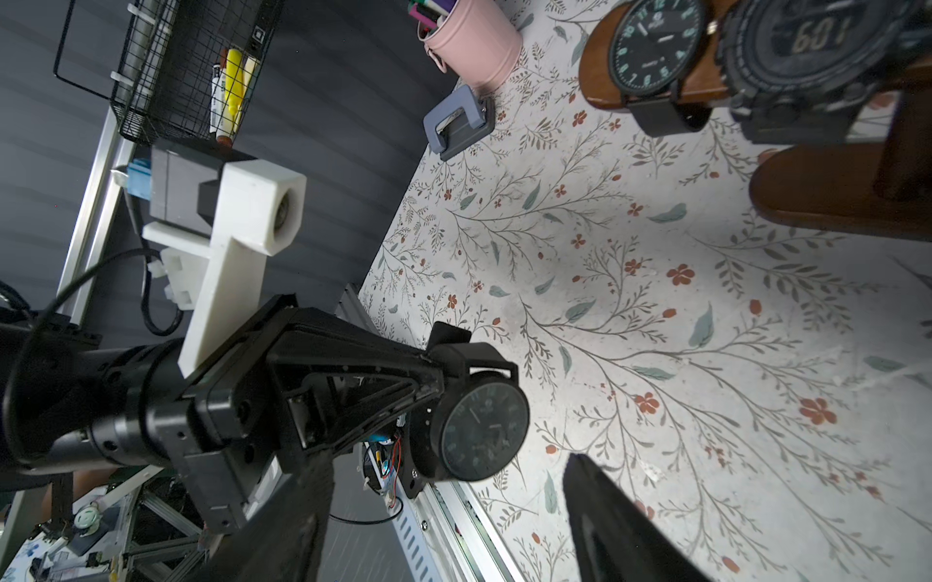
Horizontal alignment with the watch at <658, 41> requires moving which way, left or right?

Right!

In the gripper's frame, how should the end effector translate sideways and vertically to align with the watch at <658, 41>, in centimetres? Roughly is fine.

It's 9cm to the right and 11cm up in the gripper's frame.

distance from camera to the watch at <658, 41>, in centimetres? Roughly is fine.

Somewhere near 15cm.

